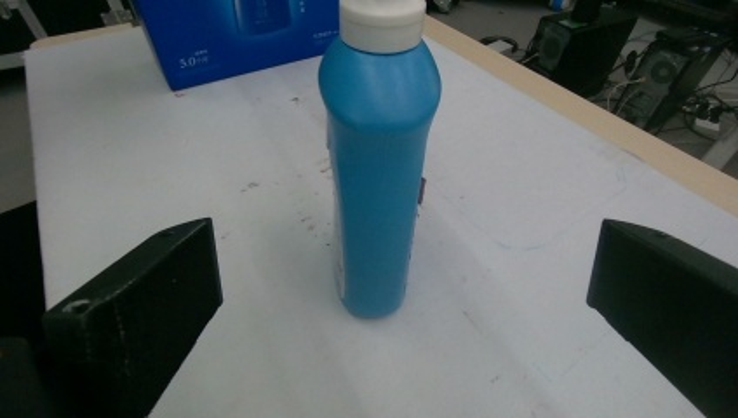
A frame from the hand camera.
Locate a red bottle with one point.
No red bottle in view, so I can't say.
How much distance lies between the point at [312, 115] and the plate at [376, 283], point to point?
No plate in view, so I can't say.
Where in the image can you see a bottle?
[378, 175]
